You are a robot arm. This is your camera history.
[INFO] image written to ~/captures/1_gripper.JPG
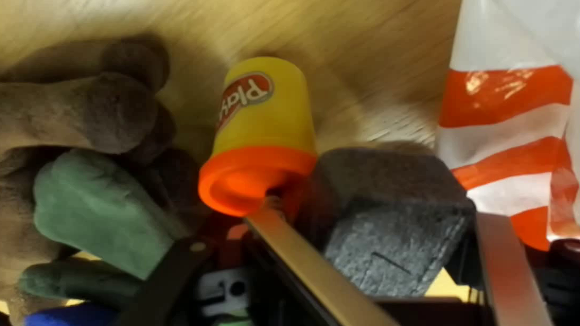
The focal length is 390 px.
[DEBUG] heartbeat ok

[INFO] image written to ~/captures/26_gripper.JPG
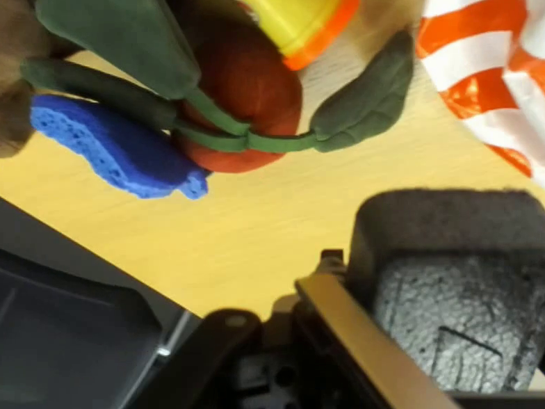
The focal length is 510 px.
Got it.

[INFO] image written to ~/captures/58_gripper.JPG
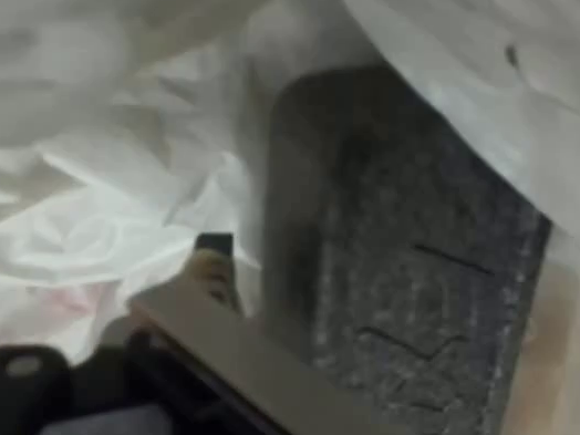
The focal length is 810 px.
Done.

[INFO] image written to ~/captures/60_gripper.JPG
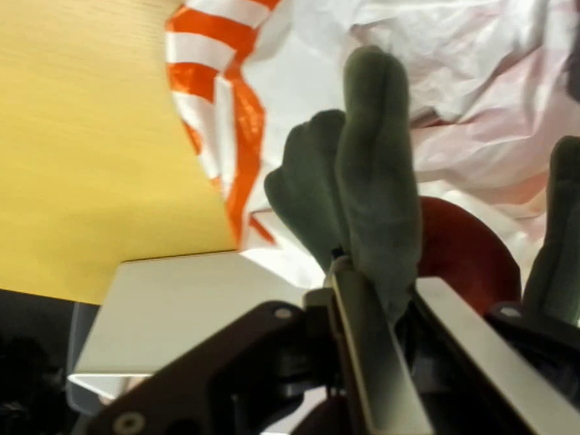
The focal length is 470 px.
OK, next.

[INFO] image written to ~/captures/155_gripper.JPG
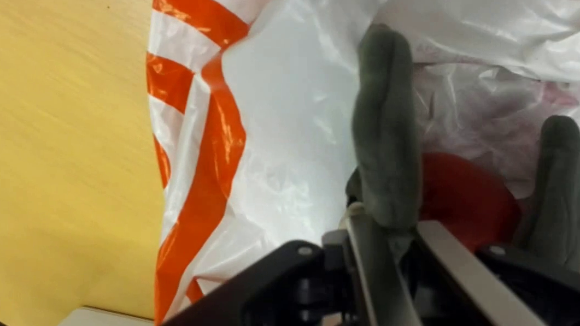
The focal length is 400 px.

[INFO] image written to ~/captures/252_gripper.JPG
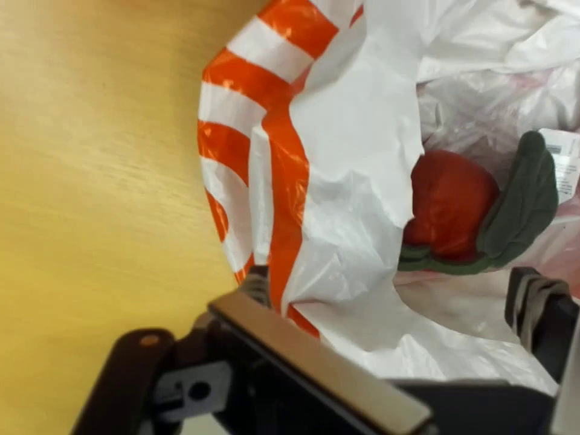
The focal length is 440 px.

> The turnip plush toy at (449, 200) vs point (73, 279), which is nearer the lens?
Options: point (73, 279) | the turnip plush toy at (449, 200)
the turnip plush toy at (449, 200)
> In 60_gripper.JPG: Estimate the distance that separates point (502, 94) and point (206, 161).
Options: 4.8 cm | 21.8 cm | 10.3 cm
21.8 cm
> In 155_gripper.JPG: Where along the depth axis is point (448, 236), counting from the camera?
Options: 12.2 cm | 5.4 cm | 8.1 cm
12.2 cm
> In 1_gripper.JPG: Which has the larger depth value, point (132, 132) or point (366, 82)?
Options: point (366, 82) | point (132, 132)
point (366, 82)
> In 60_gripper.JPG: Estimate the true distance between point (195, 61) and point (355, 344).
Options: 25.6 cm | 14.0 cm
25.6 cm
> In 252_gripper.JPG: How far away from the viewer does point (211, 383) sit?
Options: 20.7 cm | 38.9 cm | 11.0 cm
11.0 cm
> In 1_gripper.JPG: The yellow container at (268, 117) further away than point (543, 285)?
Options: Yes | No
Yes
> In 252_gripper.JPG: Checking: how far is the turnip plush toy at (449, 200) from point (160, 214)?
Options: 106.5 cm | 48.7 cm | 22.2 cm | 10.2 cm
22.2 cm
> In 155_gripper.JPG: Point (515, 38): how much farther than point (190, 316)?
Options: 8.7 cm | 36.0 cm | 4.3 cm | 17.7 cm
8.7 cm
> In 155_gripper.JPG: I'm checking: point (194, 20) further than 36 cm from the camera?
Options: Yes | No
No
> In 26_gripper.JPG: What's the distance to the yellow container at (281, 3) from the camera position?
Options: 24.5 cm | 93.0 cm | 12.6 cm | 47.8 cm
24.5 cm
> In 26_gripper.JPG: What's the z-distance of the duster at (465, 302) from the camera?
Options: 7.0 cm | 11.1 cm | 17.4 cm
11.1 cm
